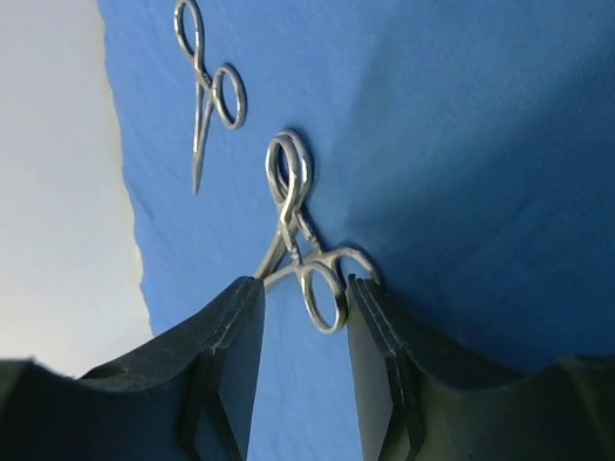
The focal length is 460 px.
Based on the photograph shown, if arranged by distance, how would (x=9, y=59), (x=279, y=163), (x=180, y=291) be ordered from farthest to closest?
(x=180, y=291) → (x=9, y=59) → (x=279, y=163)

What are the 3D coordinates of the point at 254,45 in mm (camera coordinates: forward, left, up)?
(157, 18, 64)

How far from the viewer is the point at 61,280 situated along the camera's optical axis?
0.67 metres

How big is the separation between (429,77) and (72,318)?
2.691ft

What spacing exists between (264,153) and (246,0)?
56 mm

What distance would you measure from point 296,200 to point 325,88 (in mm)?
45

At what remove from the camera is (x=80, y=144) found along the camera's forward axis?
47.4 cm

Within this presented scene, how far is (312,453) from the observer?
273 mm

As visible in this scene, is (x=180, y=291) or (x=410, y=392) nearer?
(x=410, y=392)

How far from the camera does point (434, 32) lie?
0.09 meters

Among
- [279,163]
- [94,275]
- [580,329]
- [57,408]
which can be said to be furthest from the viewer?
[94,275]

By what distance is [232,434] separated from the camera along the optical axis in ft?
0.32

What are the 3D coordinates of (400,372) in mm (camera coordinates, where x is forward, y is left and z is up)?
(76, -15, -23)

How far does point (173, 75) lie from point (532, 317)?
20.8cm

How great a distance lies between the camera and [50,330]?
2.538 feet

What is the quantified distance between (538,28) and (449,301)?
0.07 metres

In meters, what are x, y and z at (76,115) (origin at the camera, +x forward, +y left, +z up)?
(0.441, 0.224, 0.112)

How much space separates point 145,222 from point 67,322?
42.2 cm

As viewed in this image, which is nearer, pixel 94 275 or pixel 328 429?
pixel 328 429

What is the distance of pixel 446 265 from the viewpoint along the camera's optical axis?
11.8cm

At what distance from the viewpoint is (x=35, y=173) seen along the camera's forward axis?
0.47 meters

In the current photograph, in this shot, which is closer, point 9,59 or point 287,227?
point 287,227

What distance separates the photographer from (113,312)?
2.737 feet
